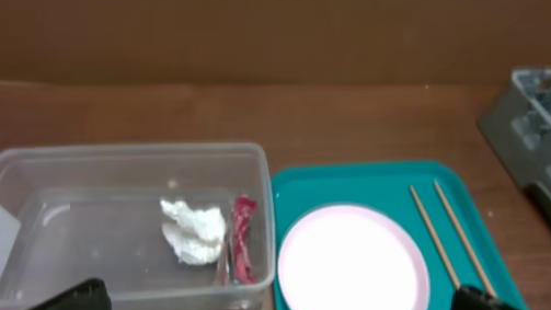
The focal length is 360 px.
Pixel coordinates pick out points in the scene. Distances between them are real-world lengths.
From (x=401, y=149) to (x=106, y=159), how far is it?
0.443m

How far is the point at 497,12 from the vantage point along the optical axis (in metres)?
0.593

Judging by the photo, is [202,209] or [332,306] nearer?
[332,306]

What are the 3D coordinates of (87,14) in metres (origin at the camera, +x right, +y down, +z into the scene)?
(-0.287, -0.213, 0.554)

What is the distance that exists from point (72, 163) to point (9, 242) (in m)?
0.118

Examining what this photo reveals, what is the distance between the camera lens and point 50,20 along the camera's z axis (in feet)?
1.829

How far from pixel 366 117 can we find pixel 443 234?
0.242 m

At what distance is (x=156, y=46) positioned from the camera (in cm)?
60.2

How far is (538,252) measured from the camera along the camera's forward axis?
1.578 ft

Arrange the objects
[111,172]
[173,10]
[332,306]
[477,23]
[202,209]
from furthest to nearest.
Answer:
[477,23] → [173,10] → [202,209] → [111,172] → [332,306]

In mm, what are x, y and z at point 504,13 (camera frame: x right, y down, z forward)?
(383, -236, 595)

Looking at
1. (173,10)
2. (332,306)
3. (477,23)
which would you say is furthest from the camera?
(477,23)

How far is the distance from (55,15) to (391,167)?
1.843 feet

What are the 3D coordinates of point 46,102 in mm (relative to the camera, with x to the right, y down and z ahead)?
(-389, -89, 611)

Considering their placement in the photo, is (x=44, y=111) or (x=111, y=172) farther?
(x=44, y=111)

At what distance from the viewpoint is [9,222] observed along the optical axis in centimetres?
42.0

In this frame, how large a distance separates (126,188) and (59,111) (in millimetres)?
233

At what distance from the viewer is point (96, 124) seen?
0.585 metres

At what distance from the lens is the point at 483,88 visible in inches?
28.02

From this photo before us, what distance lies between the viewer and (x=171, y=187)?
0.486 meters

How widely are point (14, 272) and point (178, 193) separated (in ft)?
0.683

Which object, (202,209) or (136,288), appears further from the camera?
(202,209)

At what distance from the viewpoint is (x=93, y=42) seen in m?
0.591
